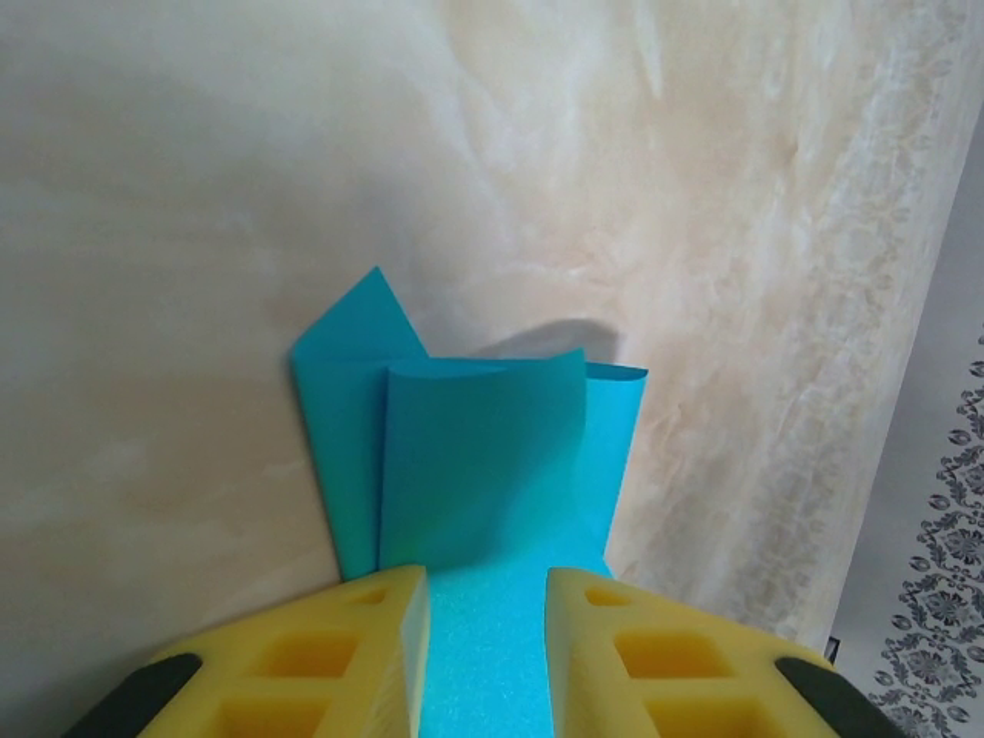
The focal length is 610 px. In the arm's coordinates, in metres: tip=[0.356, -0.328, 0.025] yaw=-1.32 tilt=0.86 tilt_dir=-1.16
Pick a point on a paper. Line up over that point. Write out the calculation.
Paper: at (477, 462)
Going straight down, the gripper lands at: (477, 589)
Gap right in the picture ≈ -0.001 m
Gap up in the picture ≈ 0.023 m
Picture right, in the arm's axes = (cos(yaw), sin(yaw)) = (cos(-1.32), sin(-1.32)) = (0.248, -0.969)
Picture up, in the arm's axes = (-sin(yaw), cos(yaw)) = (0.969, 0.248)
Move = gap right × picture right + gap up × picture up = -0.001 × (0.248, -0.969) + 0.023 × (0.969, 0.248) = (0.022, 0.007) m
Goal = tip + move = (0.356, -0.328) + (0.022, 0.007) = (0.378, -0.321) m
Distance to move = √(0.022² + 0.007²) = 0.023 m
Lined up before moving (within 0.02 m)? 0.023 ≥ 0.02, so no
